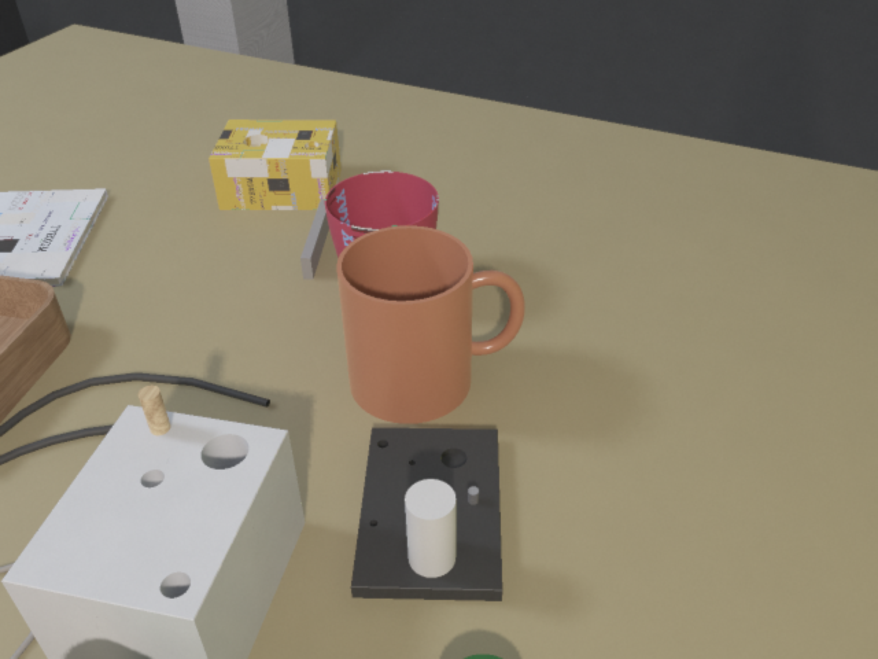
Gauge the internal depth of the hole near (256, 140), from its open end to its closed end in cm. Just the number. 0.9
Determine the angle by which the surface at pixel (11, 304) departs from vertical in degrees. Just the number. 0
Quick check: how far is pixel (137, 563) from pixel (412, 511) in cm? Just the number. 13.3
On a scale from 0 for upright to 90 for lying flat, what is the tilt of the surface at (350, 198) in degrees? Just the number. 6
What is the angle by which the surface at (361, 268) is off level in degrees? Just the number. 90
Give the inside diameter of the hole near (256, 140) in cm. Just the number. 2.4
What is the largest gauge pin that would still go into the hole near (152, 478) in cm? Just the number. 1.2
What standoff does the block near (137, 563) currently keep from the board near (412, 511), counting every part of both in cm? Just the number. 3.4
